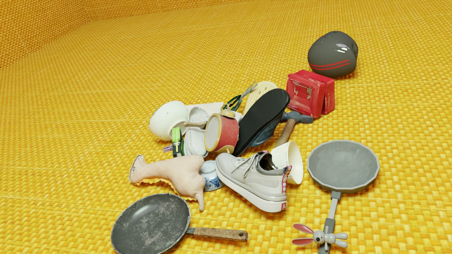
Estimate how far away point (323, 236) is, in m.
0.67
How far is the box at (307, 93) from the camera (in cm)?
113.2
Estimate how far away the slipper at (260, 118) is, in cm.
100.1
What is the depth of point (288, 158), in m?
0.84
